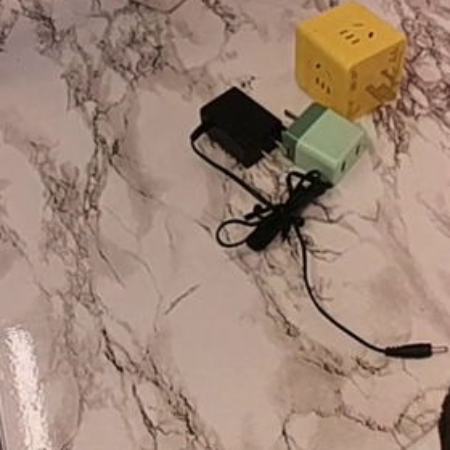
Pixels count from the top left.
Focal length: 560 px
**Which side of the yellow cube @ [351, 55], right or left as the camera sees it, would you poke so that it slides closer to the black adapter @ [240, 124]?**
right

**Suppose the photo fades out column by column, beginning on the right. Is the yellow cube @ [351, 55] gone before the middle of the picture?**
yes

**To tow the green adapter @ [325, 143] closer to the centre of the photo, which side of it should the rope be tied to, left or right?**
left

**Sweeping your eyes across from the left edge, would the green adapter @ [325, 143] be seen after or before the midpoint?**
after

